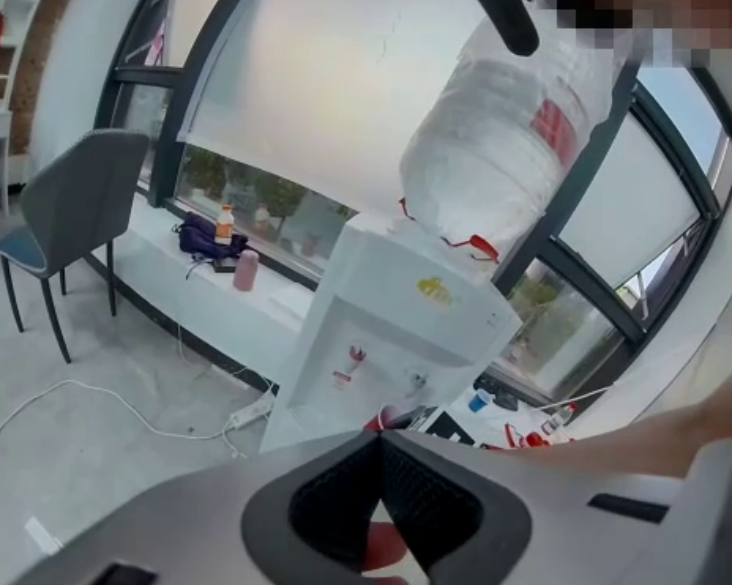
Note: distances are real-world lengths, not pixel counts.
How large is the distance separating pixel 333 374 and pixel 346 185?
29.95 inches

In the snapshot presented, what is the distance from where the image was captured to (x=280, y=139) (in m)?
0.891

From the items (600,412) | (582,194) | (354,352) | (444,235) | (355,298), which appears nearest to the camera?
(355,298)

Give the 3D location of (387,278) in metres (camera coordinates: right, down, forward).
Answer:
(0.027, -0.018, 0.299)

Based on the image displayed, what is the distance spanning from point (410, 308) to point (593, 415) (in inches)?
56.46

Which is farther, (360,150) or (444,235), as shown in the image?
(360,150)

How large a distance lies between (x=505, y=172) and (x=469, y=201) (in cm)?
6.1

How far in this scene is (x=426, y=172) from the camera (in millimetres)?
308

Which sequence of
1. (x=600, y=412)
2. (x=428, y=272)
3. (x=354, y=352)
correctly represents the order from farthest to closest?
(x=600, y=412)
(x=354, y=352)
(x=428, y=272)

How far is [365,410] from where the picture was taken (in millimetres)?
438

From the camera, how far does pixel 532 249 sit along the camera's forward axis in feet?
2.489

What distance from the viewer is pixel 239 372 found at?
0.906m

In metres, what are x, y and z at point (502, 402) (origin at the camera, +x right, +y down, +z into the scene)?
(0.627, 0.507, 0.922)

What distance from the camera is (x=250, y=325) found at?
807 millimetres

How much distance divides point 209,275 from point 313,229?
464mm

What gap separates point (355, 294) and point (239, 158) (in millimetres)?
1041

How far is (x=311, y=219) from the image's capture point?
1019mm

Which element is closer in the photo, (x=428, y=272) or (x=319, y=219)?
(x=428, y=272)

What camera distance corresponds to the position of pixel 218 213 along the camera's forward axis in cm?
108.8

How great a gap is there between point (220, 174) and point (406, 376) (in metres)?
1.230

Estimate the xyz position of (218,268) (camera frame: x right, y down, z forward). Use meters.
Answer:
(-0.567, -0.097, 0.849)

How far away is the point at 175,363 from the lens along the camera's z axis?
0.821 m

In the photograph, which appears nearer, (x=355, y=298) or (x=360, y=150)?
(x=355, y=298)
